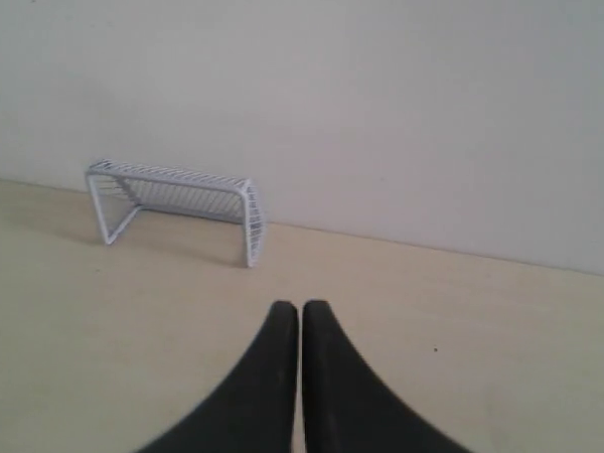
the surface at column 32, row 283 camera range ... 24.0 inches
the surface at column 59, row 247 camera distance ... 26.0 inches
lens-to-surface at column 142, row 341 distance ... 21.6 inches
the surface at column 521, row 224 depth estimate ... 24.5 inches
